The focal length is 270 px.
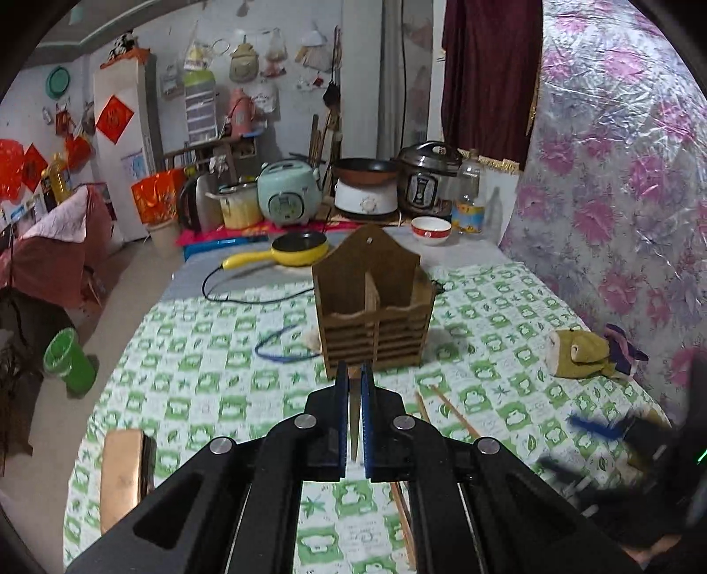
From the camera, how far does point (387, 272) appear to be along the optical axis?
35.7 cm

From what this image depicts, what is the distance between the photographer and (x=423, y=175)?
83.3 cm

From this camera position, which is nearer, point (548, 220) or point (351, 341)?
point (351, 341)

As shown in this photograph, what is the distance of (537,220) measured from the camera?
2.029 feet

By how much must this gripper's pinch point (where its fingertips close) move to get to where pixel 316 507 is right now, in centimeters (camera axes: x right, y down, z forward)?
(-4.0, 18.2, 9.3)

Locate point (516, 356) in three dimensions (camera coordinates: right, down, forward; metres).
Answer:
(0.270, 0.094, 0.391)

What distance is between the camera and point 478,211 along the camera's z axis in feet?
2.445

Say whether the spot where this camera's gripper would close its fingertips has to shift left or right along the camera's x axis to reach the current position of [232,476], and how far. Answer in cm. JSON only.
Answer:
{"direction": "left", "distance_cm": 3.3}

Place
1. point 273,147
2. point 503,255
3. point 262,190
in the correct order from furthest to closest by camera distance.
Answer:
point 273,147, point 262,190, point 503,255

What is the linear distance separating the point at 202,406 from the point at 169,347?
17.2 cm

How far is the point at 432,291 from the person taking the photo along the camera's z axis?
0.322m

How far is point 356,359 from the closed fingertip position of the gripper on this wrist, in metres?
0.235

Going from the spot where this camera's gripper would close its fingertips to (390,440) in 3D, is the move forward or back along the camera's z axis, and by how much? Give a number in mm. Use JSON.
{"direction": "back", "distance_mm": 57}

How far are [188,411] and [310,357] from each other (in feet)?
0.679

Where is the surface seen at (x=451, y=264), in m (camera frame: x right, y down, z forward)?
(0.243, -0.091, 0.650)

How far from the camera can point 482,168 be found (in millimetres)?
850

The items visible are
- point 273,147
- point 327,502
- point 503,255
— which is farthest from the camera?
point 273,147

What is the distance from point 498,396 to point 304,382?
27.6 cm

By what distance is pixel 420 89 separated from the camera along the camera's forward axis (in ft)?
5.680

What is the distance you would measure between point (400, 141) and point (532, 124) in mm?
1753

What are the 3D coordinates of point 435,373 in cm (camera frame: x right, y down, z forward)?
(11.8, 10.7, 37.7)

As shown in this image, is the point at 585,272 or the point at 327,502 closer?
the point at 327,502

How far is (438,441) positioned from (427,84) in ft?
8.421

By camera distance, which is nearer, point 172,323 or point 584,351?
point 584,351

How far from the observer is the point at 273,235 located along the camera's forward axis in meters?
0.870

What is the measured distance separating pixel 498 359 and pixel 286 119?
7.636ft

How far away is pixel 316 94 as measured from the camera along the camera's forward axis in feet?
5.780
